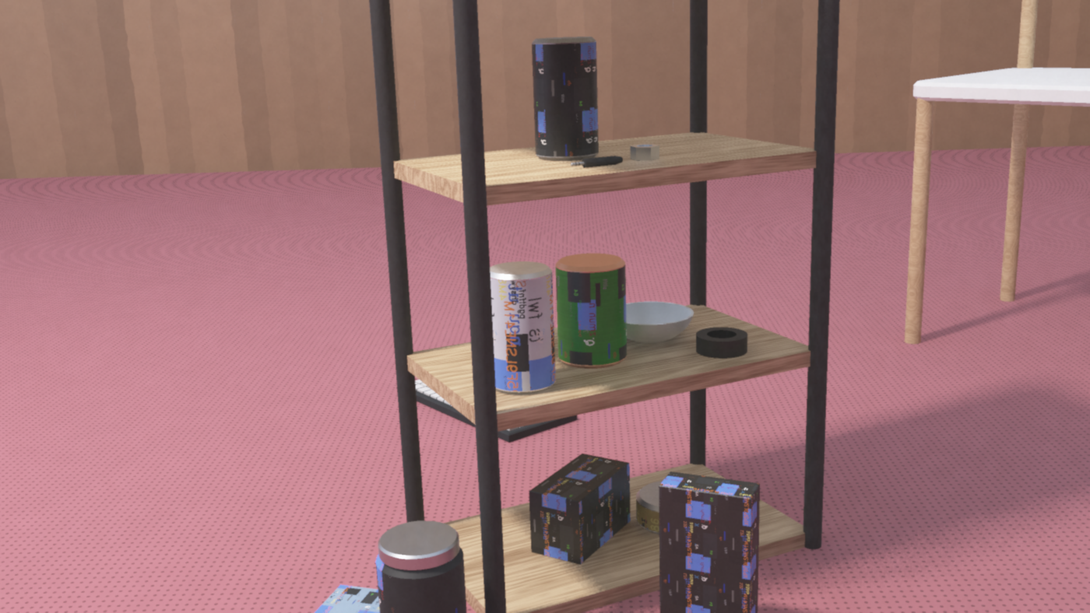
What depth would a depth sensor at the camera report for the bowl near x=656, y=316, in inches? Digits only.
51.5

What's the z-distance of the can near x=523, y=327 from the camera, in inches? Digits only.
42.4

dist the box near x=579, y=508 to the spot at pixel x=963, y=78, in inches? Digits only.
46.7

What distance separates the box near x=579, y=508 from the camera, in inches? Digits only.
46.9

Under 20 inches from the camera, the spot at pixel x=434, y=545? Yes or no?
No.

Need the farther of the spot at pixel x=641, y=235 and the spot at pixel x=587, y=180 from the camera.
spot at pixel x=641, y=235

